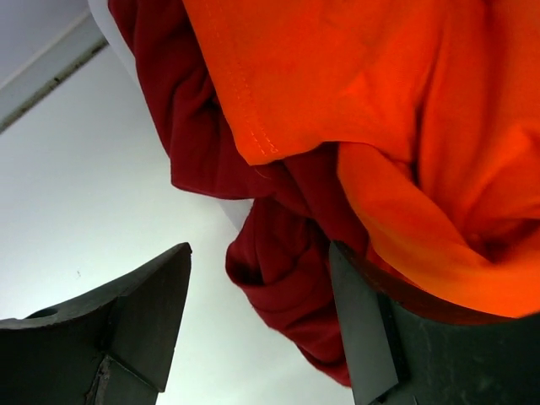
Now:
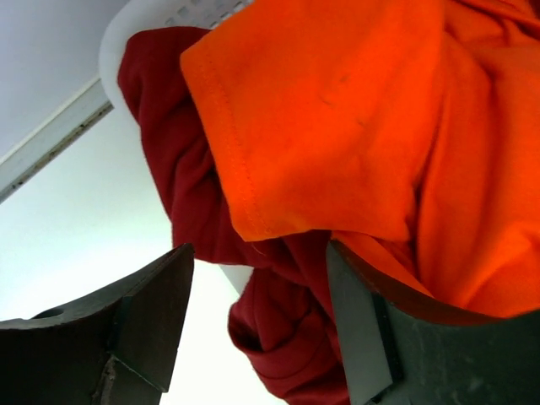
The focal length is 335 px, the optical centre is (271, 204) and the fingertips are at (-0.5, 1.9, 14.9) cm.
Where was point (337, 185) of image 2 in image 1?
[342, 103]
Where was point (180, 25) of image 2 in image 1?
out of view
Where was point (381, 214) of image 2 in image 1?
[386, 127]
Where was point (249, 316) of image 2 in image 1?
[249, 250]
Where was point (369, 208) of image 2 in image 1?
[375, 122]
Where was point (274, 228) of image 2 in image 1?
[280, 148]
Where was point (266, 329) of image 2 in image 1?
[266, 261]
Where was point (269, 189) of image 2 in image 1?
[274, 111]
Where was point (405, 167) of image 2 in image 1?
[410, 80]
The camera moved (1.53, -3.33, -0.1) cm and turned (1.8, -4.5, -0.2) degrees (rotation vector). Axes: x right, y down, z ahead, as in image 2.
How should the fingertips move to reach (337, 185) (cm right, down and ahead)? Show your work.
In image 1: (342, 103)
Lens distortion: small
Without the rotation = (342, 103) rotated by (-1.8, 4.5, 0.2) degrees = (370, 113)
Shift in y = 113 - 185 = -72 px
Pixels from centre = 113 - 204 = -91 px
Depth = (focal length * move down - pixels from centre * move ahead) / shift = (335 * (-3.33) - (-91) * (-0.1)) / (-72) = (-1115.55 - 9.1) / (-72) = -1124.65 / (-72) = 15.6 cm
Right of the camera = (x - centre x) * depth / focal length = (337 - 271) * 15.6 / 335 = 3.1 cm
Down from the camera = (y - centre y) * depth / focal length = (185 - 204) * 15.6 / 335 = -0.9 cm
From the fingertips = (right, down, depth) - fingertips = (3.1, -0.9, 15.6) - (-0.5, 1.9, 14.9) = (3.6, -2.8, 0.7) cm
Between the fingers? no
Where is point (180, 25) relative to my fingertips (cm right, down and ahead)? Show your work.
In image 1: out of view, so can't triangulate
Estimated depth: about 19.8 cm
Right of the camera: about -5.5 cm
Down from the camera: about -10.7 cm
From the fingertips = (right, down, depth) - fingertips = (-5.5, -10.7, 19.8) - (-0.5, 1.9, 14.9) = (-5.0, -12.6, 4.9) cm
Between the fingers? no
